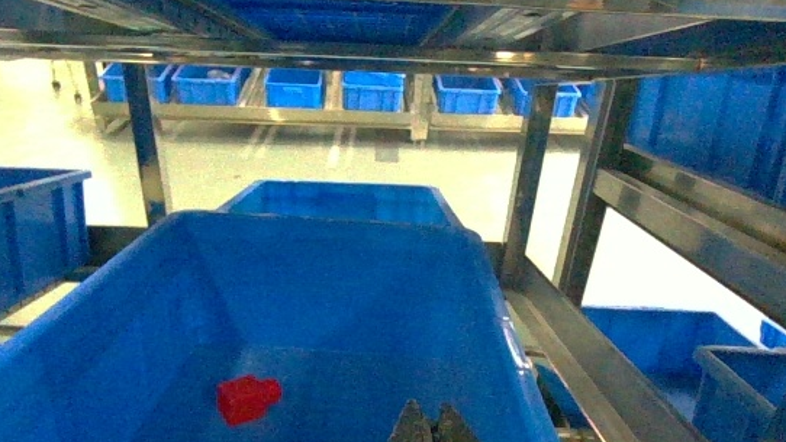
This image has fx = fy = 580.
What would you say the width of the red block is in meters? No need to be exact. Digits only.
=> 0.04
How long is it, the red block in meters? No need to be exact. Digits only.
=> 0.07
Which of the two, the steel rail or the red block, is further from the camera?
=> steel rail
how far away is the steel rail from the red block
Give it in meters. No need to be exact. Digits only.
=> 0.61
